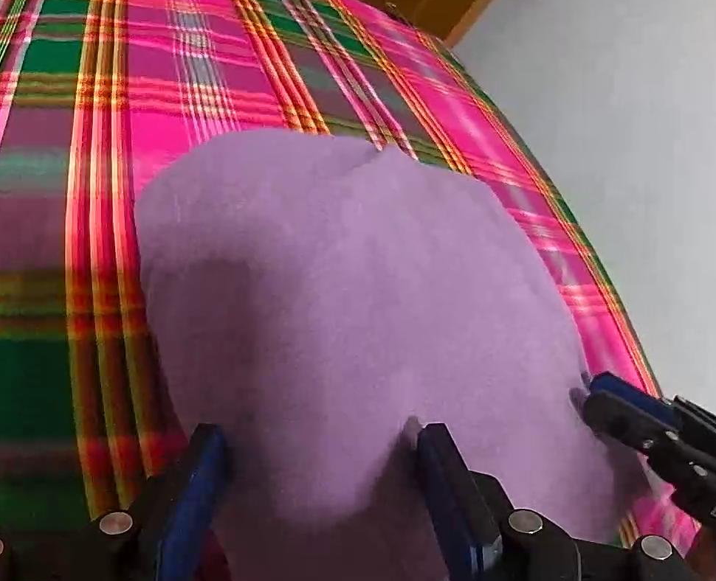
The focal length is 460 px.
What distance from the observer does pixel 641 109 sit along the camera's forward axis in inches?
33.11

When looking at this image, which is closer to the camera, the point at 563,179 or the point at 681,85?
the point at 681,85

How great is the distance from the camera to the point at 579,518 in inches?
7.07

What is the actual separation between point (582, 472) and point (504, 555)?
0.499 feet

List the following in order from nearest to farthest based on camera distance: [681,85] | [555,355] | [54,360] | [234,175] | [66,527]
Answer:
[66,527] < [54,360] < [234,175] < [555,355] < [681,85]

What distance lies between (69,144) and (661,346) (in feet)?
3.551

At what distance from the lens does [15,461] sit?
110 millimetres

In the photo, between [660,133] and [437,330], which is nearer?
[437,330]

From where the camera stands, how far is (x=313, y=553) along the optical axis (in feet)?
0.369

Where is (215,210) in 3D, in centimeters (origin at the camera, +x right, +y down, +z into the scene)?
(-5.2, -3.0, 16.0)

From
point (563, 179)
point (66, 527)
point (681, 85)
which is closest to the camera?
point (66, 527)

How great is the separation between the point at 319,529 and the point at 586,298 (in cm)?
34.8

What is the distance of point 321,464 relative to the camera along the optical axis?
4.86 inches

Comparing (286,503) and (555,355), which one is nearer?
(286,503)

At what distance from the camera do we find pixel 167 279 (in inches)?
6.00

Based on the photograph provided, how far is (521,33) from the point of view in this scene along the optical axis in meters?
1.055

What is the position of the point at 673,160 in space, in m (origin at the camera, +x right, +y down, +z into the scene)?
(0.700, -0.295, 0.801)

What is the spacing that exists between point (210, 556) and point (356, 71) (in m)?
0.395

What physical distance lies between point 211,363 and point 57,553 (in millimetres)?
82

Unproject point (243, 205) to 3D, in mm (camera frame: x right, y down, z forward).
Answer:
(-41, -32, 161)

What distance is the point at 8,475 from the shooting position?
0.348ft

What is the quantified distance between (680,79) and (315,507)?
111.5cm

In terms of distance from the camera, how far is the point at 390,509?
0.396 ft
